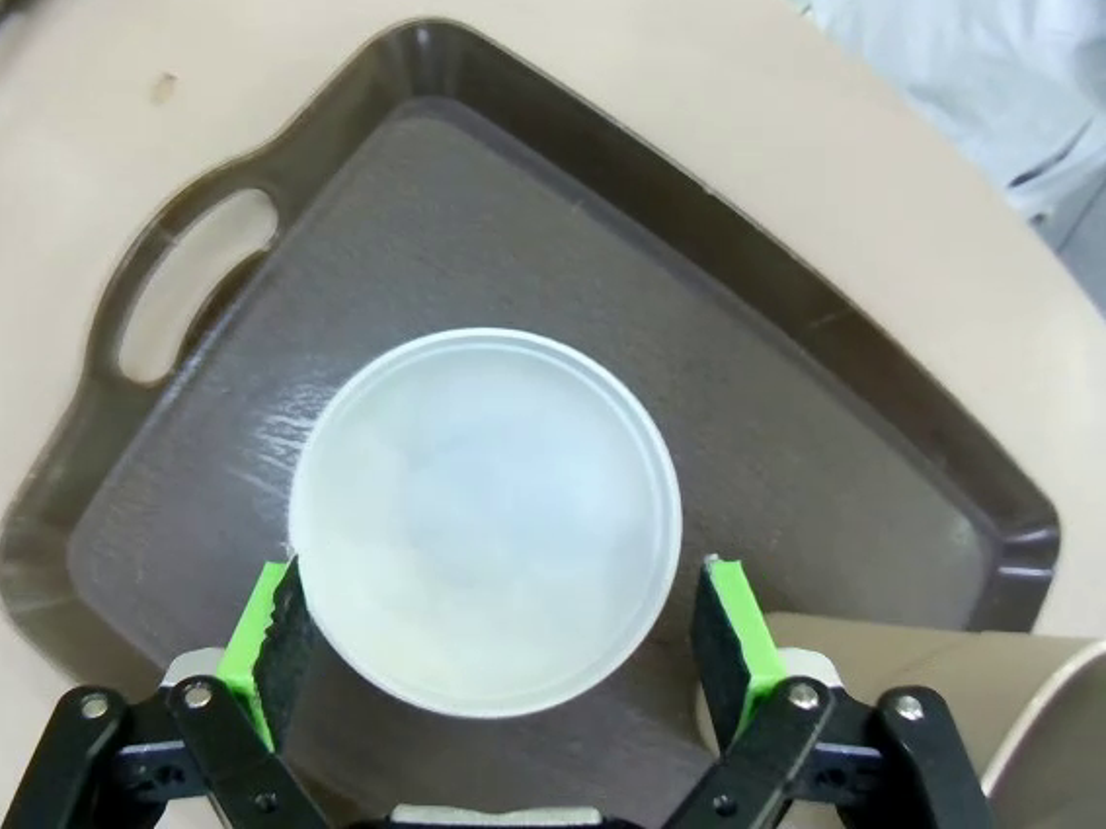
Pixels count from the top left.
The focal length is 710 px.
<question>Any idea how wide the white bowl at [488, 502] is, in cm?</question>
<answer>11.4 cm</answer>
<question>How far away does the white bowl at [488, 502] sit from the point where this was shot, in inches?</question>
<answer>9.1 in</answer>
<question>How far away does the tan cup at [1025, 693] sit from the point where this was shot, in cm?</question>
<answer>10.3 cm</answer>
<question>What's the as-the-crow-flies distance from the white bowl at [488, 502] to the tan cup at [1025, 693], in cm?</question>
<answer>16.9 cm</answer>
